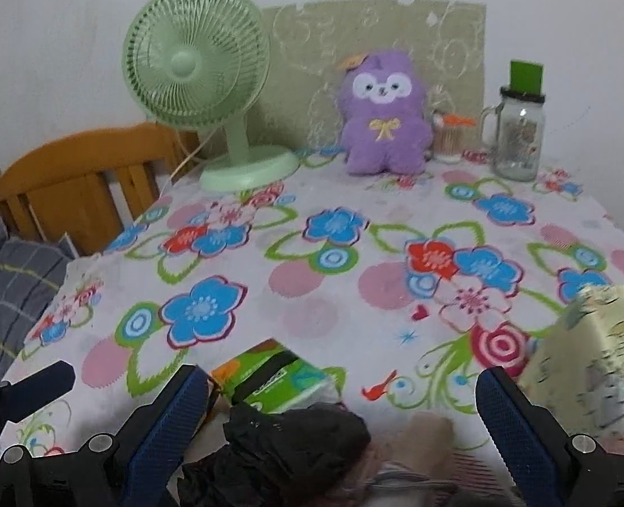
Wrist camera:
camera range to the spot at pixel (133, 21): 354 mm
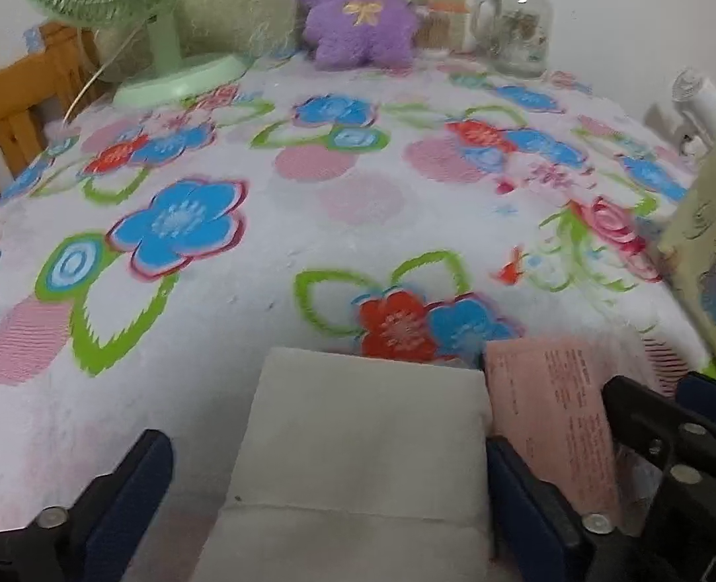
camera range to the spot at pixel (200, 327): 158 mm
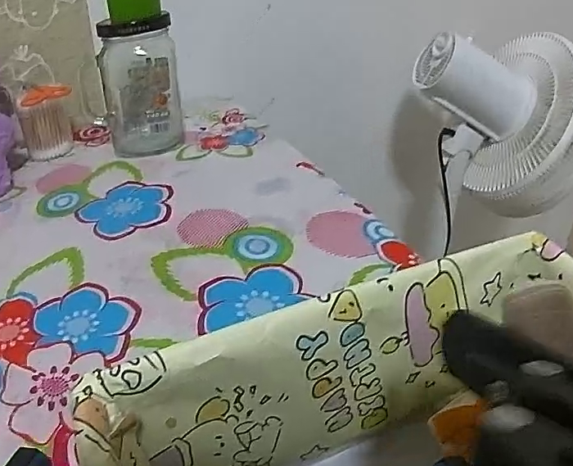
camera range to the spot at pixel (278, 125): 717 mm
